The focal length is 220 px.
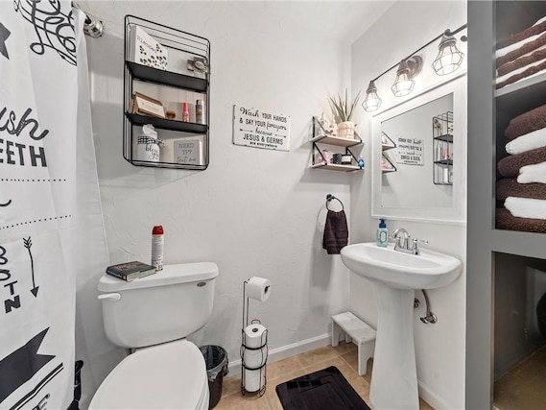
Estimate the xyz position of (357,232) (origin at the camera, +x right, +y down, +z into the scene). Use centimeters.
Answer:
(64, 21, 160)

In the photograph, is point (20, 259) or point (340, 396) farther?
point (340, 396)

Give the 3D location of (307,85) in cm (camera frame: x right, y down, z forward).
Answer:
(25, -85, 154)

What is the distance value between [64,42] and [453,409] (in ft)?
7.26

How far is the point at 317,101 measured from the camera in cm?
157

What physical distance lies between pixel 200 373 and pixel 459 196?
1356 millimetres

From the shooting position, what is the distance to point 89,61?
1058mm

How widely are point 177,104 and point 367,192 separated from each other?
52.3 inches

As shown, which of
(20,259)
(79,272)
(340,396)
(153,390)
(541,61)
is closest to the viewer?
(541,61)

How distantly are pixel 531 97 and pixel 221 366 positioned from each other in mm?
1528

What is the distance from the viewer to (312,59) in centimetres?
156

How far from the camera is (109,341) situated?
3.36 feet

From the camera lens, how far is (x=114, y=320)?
3.08ft

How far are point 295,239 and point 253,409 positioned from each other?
0.93m

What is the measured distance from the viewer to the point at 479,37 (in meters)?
0.47

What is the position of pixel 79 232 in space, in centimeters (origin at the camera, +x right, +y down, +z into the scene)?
(-86, 12, 98)

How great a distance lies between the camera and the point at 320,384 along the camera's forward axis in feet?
4.09

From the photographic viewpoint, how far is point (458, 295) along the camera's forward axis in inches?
39.2

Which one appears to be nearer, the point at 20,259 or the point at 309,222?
the point at 20,259

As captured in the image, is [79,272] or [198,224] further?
[198,224]

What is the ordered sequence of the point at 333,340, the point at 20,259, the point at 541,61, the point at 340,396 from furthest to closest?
the point at 333,340, the point at 340,396, the point at 20,259, the point at 541,61

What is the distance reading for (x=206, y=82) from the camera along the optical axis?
114cm

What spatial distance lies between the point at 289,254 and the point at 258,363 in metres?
0.63
